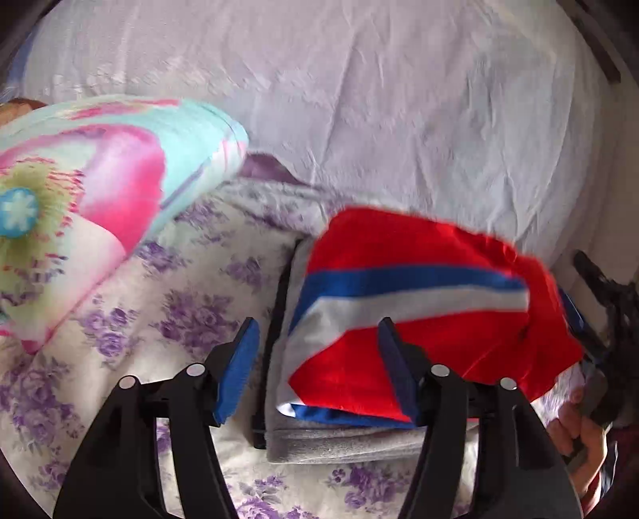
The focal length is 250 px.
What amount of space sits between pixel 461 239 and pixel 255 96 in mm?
392

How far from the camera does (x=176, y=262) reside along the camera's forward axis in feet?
0.732

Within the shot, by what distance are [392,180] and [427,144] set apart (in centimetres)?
9.5

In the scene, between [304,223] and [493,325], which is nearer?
[493,325]

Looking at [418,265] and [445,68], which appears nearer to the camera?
[418,265]

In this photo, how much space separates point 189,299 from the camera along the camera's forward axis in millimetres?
198

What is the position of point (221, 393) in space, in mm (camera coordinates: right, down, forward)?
(-32, 45, 70)

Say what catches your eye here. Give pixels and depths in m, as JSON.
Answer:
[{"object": "folded grey garment", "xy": [352, 439], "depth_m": 0.111}, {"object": "folded red pants", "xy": [419, 315], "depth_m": 0.139}]

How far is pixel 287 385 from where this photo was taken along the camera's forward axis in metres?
0.112

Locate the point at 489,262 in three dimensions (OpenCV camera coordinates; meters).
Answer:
(0.139, 0.001, 0.163)

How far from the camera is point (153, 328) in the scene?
157 millimetres

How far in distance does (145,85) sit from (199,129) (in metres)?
0.266

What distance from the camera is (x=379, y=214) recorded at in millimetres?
204

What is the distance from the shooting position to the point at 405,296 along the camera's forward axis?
148 mm

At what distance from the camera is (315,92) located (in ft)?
1.144

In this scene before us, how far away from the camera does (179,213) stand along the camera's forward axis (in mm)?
261

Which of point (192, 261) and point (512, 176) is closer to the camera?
point (192, 261)

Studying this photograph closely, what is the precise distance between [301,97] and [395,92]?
0.536 ft
